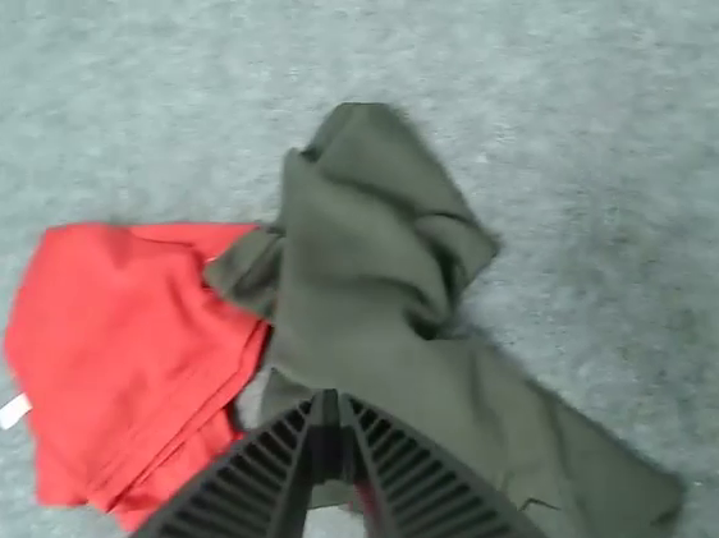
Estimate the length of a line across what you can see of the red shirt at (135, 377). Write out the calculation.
Actual span ≈ 13.9 cm
Edge pixels: (13, 376), (251, 378)
Span in the image = √((251 − 13)² + (378 − 376)²) = 238 px
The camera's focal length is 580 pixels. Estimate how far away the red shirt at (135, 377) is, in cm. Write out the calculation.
Depth = focal length × actual span / span in the image = 580 × 13.9 / 238 = 33.9 cm
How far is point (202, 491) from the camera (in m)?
0.10
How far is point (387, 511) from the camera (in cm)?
9.2
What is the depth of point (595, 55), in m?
0.34
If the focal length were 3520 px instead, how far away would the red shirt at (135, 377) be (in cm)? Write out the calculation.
Depth = focal length × actual span / span in the image = 3520 × 13.9 / 238 = 205.6 cm
